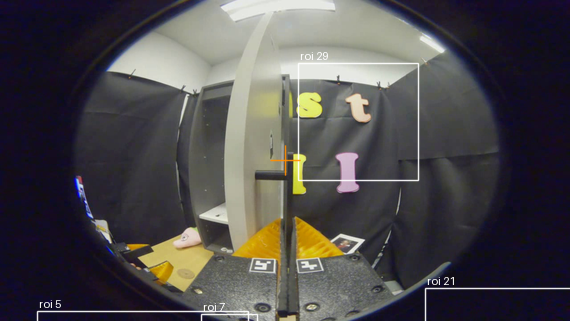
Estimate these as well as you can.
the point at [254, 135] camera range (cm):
12
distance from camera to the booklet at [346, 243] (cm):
63
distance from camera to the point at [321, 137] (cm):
100
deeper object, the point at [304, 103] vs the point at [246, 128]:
point at [304, 103]
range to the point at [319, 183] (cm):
97
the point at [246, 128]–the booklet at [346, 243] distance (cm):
83
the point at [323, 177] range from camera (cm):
97
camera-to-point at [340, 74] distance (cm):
102
